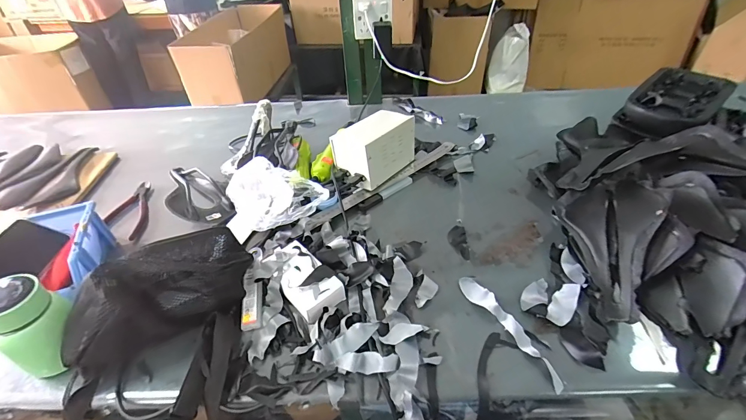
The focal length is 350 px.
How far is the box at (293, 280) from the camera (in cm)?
50.6
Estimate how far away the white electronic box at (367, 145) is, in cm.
70.2
